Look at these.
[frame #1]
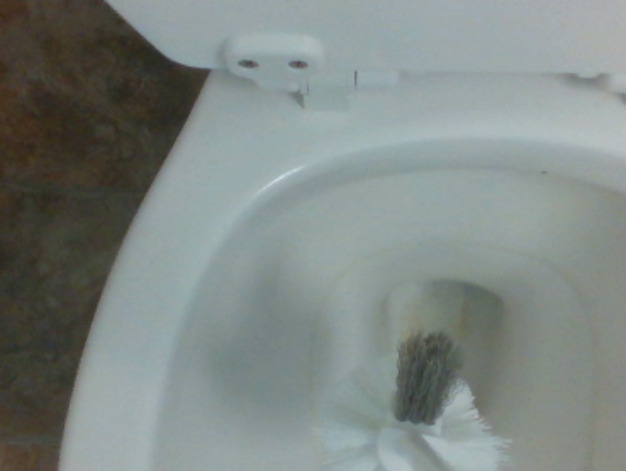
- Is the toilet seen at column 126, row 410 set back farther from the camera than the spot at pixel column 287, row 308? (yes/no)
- no
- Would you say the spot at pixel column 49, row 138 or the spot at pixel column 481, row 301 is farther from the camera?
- the spot at pixel column 49, row 138
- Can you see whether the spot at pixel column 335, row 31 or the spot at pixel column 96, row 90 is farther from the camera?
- the spot at pixel column 96, row 90
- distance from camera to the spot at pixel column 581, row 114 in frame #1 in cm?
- 44.8 centimetres
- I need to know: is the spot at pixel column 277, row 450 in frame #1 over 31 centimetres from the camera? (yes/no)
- yes
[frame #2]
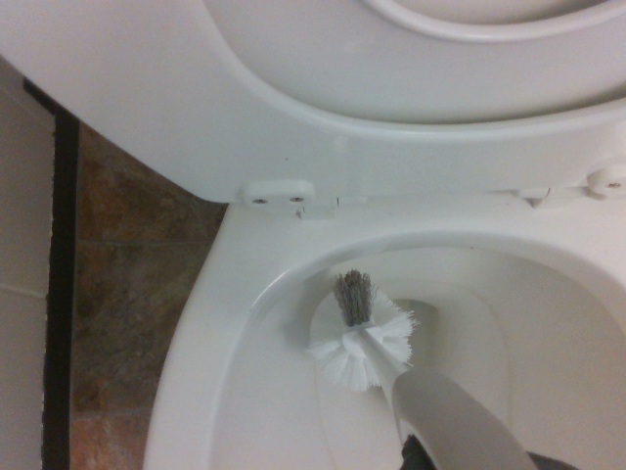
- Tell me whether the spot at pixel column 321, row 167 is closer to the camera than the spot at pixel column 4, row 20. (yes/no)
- no
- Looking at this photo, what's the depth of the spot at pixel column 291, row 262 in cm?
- 36.0 centimetres
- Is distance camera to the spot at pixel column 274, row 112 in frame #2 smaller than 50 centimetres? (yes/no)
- yes
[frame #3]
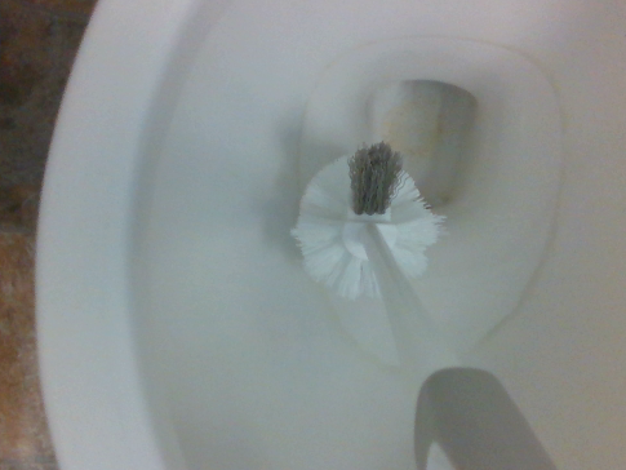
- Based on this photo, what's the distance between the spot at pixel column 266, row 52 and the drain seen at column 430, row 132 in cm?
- 20.7 centimetres
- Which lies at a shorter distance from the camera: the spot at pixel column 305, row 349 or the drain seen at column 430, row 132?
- the spot at pixel column 305, row 349
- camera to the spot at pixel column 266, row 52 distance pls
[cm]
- 43.3 centimetres
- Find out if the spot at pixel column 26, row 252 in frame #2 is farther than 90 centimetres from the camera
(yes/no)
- no
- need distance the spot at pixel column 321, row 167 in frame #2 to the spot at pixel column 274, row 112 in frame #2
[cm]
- 5.3 centimetres
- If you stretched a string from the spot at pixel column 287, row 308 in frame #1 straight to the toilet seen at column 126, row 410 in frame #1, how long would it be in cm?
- 15.1 centimetres
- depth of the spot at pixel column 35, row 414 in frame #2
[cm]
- 61.1 centimetres
